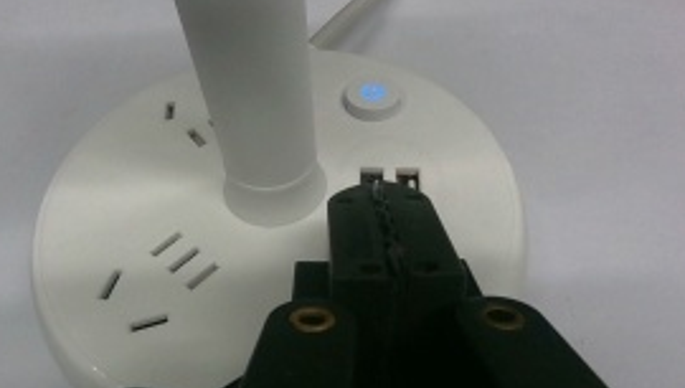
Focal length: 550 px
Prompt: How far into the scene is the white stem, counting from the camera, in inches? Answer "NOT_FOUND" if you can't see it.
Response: 4 in

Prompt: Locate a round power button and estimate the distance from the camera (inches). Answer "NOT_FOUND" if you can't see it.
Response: 369,100, 6 in

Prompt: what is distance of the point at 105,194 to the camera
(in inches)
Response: 5 in

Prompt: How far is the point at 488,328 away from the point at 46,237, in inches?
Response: 4 in

